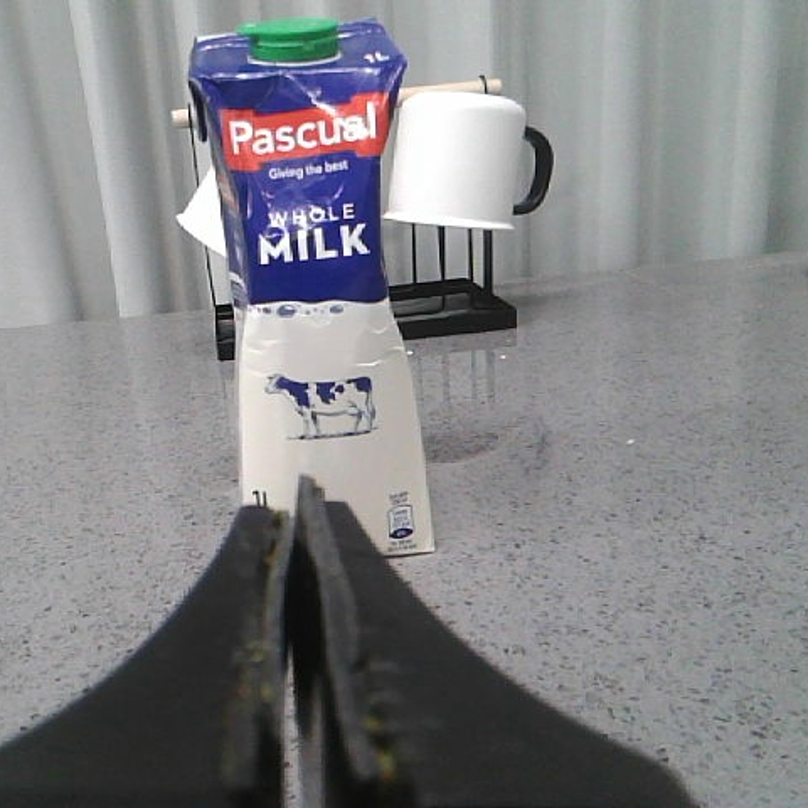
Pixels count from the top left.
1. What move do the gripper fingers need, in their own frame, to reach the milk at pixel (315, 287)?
Measured from the fingertips in the gripper frame, the milk at pixel (315, 287) lies 1.1 centimetres right, 0.1 centimetres up and 17.3 centimetres forward.
